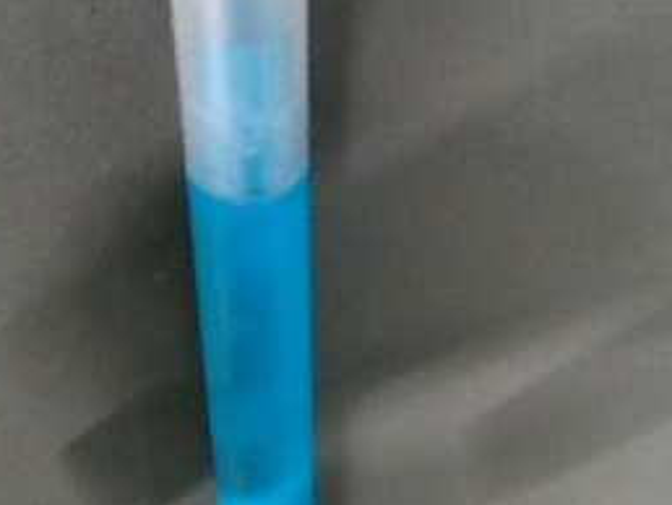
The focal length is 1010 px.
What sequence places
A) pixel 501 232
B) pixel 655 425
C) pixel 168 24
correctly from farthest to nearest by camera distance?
pixel 655 425
pixel 501 232
pixel 168 24

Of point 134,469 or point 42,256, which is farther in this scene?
point 134,469

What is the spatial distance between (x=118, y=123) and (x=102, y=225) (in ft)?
0.05

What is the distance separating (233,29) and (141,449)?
0.08 metres

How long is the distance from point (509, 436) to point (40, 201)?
0.09 m

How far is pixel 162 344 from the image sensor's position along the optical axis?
15.1 cm

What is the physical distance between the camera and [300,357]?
143 millimetres

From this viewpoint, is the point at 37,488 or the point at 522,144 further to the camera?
the point at 37,488

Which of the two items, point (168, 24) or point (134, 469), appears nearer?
point (168, 24)

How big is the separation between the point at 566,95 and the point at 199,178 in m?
0.05

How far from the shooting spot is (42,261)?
13.9 cm

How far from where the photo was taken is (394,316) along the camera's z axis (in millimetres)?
153

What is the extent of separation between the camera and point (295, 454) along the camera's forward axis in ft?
0.50

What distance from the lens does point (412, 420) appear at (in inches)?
6.54

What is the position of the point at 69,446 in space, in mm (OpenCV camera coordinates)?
(-43, 31, 161)

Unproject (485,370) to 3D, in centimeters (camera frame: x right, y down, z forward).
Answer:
(2.3, 1.9, 16.2)

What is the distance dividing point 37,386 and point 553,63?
0.291 feet

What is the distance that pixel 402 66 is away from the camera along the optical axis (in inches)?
5.07

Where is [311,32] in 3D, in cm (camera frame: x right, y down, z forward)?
(-0.3, -2.7, 12.5)

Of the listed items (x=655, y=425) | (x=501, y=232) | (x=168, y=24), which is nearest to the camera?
(x=168, y=24)

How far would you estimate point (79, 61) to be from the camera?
123mm

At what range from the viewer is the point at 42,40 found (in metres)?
0.12
